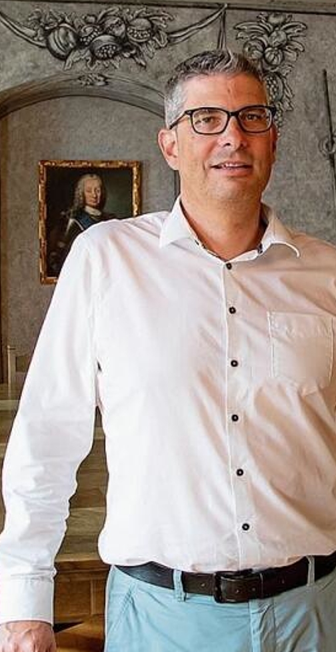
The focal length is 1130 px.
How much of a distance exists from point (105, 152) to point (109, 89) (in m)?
0.47

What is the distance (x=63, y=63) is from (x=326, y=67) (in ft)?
6.18

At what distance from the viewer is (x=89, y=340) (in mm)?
1788

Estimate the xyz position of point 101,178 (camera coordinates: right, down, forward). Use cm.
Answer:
(-49, -107, 828)

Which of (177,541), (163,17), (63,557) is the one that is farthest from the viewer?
(163,17)

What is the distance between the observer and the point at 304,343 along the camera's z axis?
5.86 feet

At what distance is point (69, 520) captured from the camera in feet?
9.08

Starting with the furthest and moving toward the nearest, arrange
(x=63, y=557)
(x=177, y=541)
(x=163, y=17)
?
1. (x=163, y=17)
2. (x=63, y=557)
3. (x=177, y=541)

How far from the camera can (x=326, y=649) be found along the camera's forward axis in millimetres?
1723

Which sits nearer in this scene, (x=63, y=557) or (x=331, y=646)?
(x=331, y=646)

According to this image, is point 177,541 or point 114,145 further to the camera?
point 114,145

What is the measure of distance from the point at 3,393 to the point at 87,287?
3.53 m

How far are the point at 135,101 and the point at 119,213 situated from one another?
0.81m

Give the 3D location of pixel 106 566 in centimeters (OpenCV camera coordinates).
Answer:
(-13, 52, 245)

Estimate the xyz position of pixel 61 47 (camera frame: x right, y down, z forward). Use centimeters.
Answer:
(-73, -190, 781)

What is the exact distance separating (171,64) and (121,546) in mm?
6585

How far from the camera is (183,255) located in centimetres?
183

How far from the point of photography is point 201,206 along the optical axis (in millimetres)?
1795

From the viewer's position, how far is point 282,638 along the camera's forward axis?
1.69 m

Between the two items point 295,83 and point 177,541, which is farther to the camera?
point 295,83

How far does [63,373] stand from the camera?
1776mm

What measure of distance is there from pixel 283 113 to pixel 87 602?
6115mm

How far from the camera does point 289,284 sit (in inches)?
72.7
